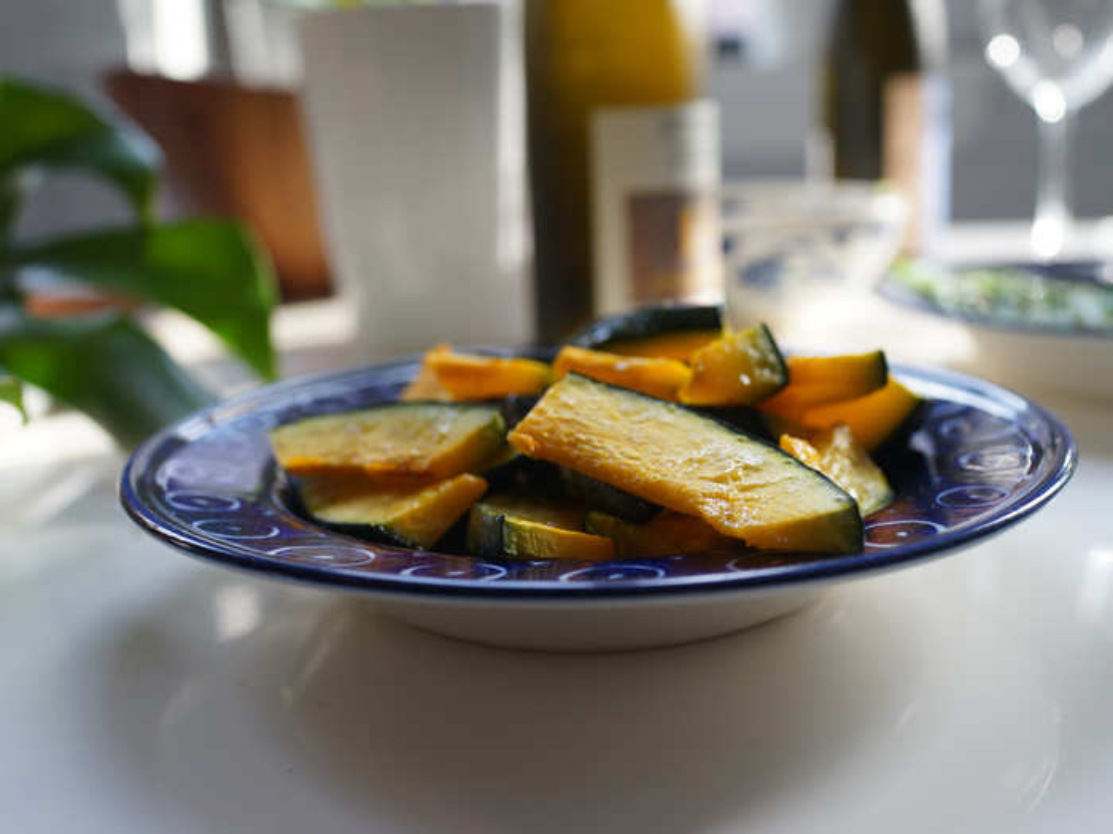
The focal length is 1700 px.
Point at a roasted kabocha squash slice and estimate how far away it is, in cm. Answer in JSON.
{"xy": [690, 466], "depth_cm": 37.2}
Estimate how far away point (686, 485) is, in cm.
36.6
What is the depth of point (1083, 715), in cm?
36.7
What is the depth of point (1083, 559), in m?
0.455
